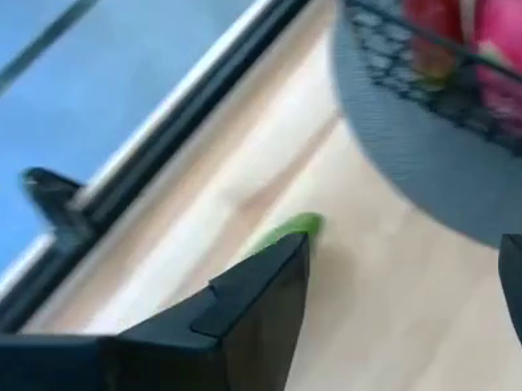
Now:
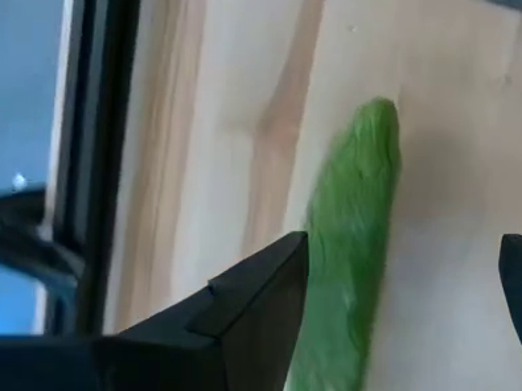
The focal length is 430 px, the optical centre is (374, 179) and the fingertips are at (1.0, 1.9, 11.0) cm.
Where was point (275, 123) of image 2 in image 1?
[252, 207]
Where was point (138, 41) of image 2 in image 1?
[201, 131]
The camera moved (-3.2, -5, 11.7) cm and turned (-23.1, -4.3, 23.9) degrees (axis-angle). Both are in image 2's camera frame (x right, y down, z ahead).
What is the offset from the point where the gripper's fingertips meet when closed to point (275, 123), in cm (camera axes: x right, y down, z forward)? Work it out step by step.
Match in image 1: (252, 207)
Lens distortion: small
Corrected for the turn = (252, 207) rotated by (23.1, 4.3, -23.9) degrees = (268, 77)
Shift in y = 77 − 123 = -46 px
Pixels from centre = 77 − 179 = -102 px
Depth = (focal length × move down − pixels from centre × move ahead) ÷ shift = (430 × (-5) − (-102) × 11.7) ÷ (-46) = (-2150 − (-1193.4)) ÷ (-46) = -956.6 ÷ (-46) = 20.8 cm
Right of the camera = (x − centre x) × depth ÷ focal length = (275 − 374) × 20.8 ÷ 430 = -4.8 cm
Down from the camera = (y − centre y) × depth ÷ focal length = (123 − 179) × 20.8 ÷ 430 = -2.7 cm
From the fingertips = (right, down, depth) − fingertips = (-4.8, -2.7, 20.8) − (1.0, 1.9, 11.0) = (-5.8, -4.6, 9.8) cm
Would the fingertips close on that exact spot? no
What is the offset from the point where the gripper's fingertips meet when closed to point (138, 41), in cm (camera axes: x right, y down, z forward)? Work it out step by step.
Match in image 1: (201, 131)
Lens distortion: small
Corrected for the turn = (201, 131) rotated by (23.1, 4.3, -23.9) degrees = (180, 25)
Shift in x = 180 − 138 = 42 px
Pixels from centre = 180 − 374 = -194 px
Depth = (focal length × move right − pixels from centre × move ahead) ÷ shift = (430 × (-3.2) − (-194) × 11.7) ÷ 42 = (-1376 − (-2269.8)) ÷ 42 = 893.8 ÷ 42 = 21.3 cm
Right of the camera ≈ -11.9 cm
Down from the camera ≈ -6.9 cm
From the fingertips = (right, down, depth) − fingertips = (-11.9, -6.9, 21.3) − (1.0, 1.9, 11.0) = (-12.9, -8.8, 10.3) cm
Would the fingertips close on that exact spot? no
